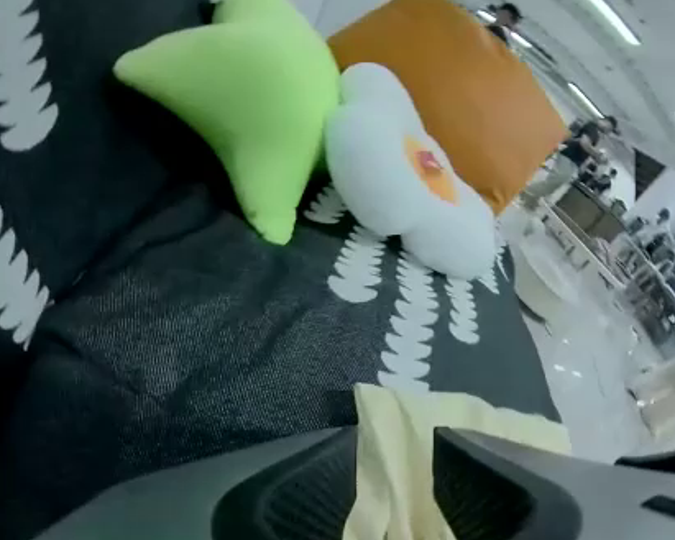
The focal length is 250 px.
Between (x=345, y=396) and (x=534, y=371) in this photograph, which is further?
(x=534, y=371)

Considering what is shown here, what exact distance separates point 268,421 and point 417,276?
8.29 inches

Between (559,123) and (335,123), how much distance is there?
0.55m

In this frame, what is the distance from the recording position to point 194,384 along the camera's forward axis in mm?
142

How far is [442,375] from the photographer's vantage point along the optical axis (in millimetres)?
186

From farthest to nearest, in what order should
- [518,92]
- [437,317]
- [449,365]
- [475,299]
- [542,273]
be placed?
[542,273] > [518,92] > [475,299] > [437,317] > [449,365]

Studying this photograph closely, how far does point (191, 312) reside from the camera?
17.5 cm

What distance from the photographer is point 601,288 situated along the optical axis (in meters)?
1.62

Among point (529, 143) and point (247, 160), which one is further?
point (529, 143)

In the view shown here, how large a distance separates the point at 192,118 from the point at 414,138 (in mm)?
261

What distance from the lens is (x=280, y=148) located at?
225mm

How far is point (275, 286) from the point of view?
0.683ft

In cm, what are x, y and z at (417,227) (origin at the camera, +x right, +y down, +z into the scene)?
(8.7, -4.9, 26.3)

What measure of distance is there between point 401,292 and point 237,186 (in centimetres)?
18.7

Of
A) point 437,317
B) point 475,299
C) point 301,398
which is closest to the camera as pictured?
point 301,398

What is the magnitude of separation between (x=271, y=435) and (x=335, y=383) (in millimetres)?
55

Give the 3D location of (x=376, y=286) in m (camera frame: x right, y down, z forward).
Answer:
(0.037, 0.015, 0.236)

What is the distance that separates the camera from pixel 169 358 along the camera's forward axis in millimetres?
149

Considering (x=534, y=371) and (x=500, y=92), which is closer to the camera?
(x=534, y=371)

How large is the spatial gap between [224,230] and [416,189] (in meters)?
0.20

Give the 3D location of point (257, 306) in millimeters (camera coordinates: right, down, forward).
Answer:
(-63, 27, 193)

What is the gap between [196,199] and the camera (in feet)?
0.82

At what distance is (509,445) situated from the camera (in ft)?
0.18
